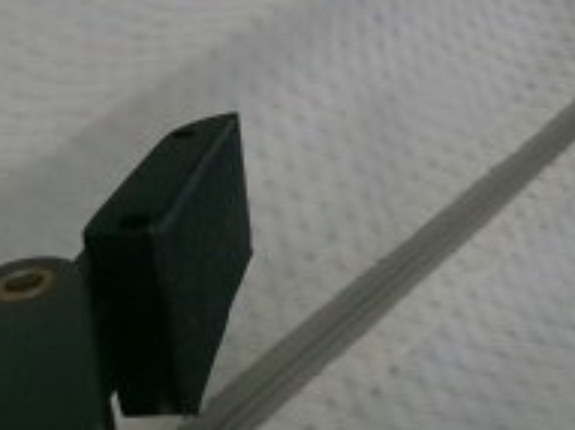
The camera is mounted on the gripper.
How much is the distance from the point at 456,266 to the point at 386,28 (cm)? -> 7.2cm
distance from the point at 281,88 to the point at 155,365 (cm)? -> 10.3cm
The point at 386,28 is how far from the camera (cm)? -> 18.5cm
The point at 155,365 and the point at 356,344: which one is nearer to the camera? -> the point at 155,365
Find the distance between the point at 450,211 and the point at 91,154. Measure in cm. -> 8.9cm
